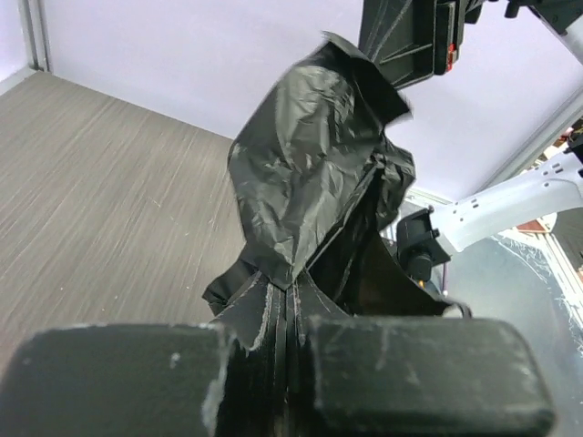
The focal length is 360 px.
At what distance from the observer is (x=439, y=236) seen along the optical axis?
516mm

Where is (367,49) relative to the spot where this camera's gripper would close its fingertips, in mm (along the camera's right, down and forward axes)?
(57, -140, 104)

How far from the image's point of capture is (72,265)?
0.463 m

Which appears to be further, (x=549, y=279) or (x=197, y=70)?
(x=549, y=279)

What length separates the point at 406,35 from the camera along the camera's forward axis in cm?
26.3

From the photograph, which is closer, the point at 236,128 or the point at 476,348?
the point at 476,348

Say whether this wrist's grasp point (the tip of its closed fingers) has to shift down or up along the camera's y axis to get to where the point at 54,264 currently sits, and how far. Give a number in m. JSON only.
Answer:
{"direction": "down", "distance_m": 0.039}

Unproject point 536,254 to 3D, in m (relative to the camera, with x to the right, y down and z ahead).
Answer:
(0.604, 0.084, 0.877)

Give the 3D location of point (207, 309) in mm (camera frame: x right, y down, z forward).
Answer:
(-117, 121, 489)

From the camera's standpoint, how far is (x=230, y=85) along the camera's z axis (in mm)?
724

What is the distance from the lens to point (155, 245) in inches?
20.75

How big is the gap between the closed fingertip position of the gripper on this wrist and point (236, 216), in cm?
48.0

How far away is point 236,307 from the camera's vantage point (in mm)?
90

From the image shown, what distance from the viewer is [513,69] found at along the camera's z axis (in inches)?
25.74

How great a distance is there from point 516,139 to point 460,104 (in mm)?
159

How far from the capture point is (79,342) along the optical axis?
0.108ft

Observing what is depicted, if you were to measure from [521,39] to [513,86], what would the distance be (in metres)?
0.085

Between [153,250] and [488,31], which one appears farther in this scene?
[488,31]

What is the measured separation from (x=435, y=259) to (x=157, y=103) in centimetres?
63.6

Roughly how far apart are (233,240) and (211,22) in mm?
402

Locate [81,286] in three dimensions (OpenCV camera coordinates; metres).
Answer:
(-0.268, 0.084, 0.450)

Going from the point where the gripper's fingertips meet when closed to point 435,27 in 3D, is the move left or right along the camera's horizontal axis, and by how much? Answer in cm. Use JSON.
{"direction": "right", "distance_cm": 10.9}

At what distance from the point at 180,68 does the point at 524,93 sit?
0.674m

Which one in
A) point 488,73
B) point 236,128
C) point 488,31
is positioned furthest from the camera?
point 236,128

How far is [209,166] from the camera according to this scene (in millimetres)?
681

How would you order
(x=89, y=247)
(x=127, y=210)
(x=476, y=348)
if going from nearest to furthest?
(x=476, y=348) → (x=89, y=247) → (x=127, y=210)
